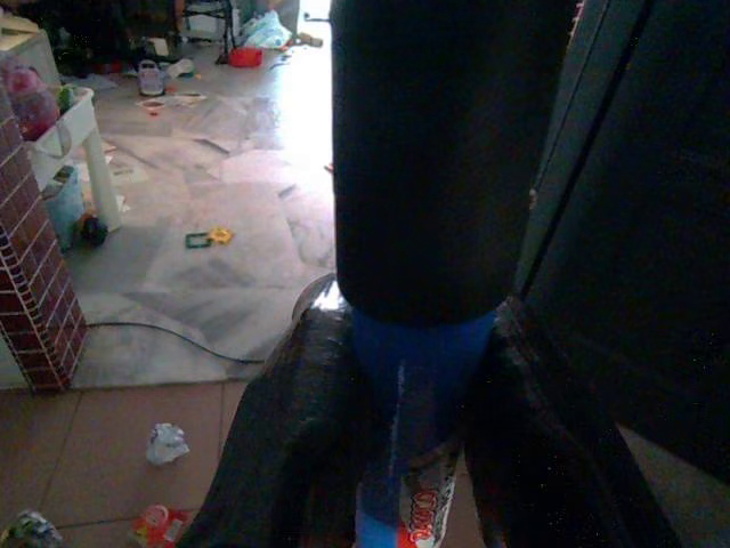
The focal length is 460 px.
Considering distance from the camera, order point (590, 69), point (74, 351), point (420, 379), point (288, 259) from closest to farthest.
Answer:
point (420, 379) < point (590, 69) < point (74, 351) < point (288, 259)

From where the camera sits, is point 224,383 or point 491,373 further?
point 224,383

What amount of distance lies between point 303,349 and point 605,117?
0.948m

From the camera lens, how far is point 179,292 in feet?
4.150

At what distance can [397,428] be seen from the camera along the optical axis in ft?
0.239

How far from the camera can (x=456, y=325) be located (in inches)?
2.41

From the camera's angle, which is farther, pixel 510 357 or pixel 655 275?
pixel 655 275

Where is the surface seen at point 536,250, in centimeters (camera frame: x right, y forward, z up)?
(37.6, 102.6, 3.9)

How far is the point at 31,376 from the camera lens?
0.945m

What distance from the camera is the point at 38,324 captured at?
34.52 inches

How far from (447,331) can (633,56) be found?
36.51 inches

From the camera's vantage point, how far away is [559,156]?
90.2cm

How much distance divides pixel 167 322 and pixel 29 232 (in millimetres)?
398

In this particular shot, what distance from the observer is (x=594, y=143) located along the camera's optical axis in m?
0.877

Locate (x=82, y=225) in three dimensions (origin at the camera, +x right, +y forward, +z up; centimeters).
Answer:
(-82.8, 135.6, 12.5)

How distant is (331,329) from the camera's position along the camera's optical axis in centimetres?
6.9

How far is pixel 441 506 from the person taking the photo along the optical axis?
9.6 cm

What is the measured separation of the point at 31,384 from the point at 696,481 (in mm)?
1408

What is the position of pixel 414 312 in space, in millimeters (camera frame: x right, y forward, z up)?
(6, 61, -6)

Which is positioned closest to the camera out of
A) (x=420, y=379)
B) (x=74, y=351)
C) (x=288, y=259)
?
(x=420, y=379)

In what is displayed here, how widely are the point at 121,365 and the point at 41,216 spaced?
363 millimetres

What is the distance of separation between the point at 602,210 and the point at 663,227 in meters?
0.107
